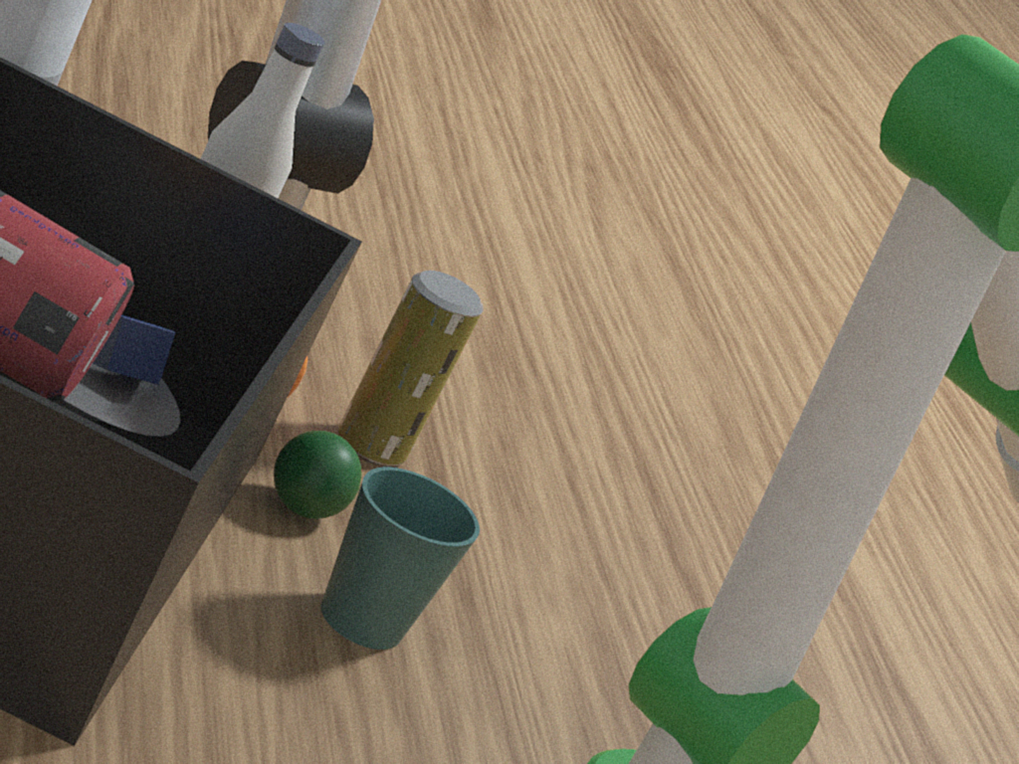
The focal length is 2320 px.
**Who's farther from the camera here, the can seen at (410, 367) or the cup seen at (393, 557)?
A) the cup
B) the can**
B)

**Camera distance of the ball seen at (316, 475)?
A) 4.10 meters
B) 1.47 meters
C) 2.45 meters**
B)

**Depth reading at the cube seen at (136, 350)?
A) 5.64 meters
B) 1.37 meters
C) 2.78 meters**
B)

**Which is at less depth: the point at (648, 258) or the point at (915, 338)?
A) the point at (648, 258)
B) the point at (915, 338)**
B)

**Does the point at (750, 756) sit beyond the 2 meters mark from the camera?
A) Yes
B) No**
B)

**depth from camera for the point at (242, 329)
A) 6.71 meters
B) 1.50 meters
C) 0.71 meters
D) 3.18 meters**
B)

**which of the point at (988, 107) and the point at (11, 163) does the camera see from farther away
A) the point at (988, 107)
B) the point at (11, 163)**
B)

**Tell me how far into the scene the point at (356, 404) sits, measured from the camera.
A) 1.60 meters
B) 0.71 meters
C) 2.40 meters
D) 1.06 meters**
A)

